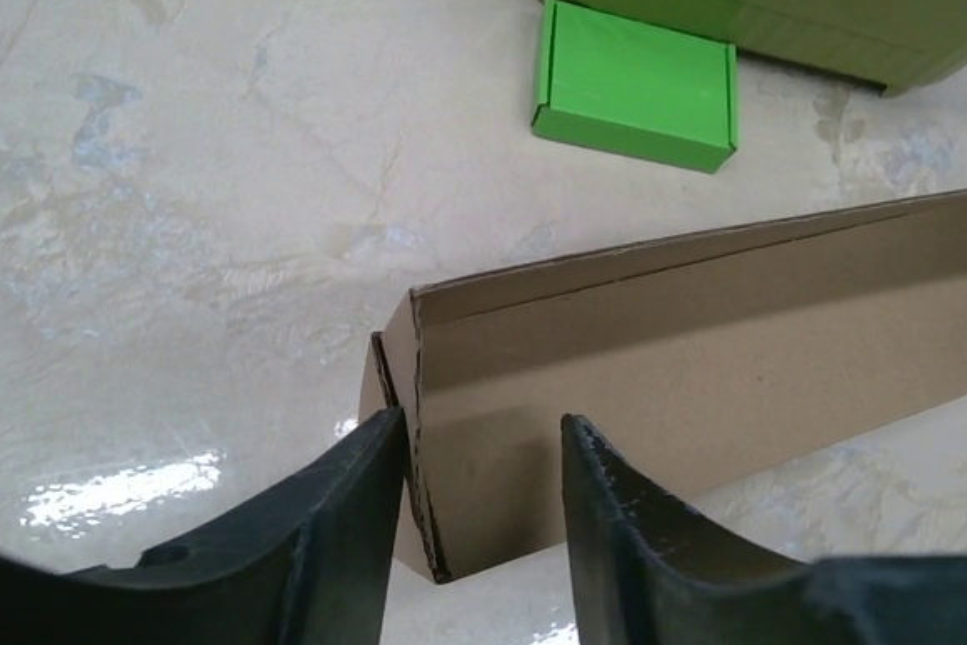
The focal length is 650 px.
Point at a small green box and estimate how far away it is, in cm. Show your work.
Location: (631, 89)
Edges: (540, 66), (736, 108)
Apparent size = sqrt((736 - 540)^2 + (108 - 66)^2) = 200 px
True size ≈ 12.9 cm
Distance from the camera = focal length * true size / apparent size = 650 * 12.9 / 200 = 41.9 cm
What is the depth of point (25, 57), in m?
0.338
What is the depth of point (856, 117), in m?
0.473
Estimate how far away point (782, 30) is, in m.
0.413
